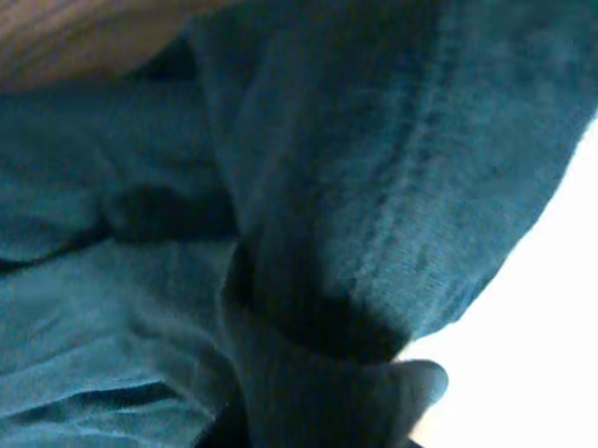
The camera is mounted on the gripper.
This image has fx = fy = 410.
- How far is the cloth seen at x=145, y=212 from where the picture was taken?
Options: 29 centimetres | 58 centimetres | 117 centimetres | 14 centimetres
- 14 centimetres
- The spot at pixel x=49, y=275 further away than the spot at pixel x=138, y=125?
Options: Yes | No
- Yes
- distance the spot at pixel x=185, y=32 and the cloth seen at x=145, y=212
Options: 6 centimetres | 12 centimetres
- 6 centimetres
